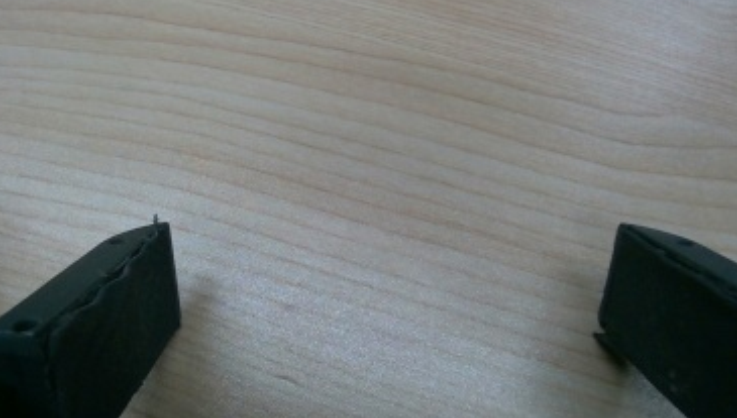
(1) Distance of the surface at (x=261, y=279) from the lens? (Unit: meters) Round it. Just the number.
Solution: 0.10
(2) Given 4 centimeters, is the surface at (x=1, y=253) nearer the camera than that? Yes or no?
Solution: no
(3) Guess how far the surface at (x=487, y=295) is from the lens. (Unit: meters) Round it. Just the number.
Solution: 0.10
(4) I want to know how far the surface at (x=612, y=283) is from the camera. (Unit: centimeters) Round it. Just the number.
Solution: 8
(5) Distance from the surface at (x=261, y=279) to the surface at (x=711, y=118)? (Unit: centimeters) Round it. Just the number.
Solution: 13
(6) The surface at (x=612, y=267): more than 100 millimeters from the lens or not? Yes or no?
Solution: no
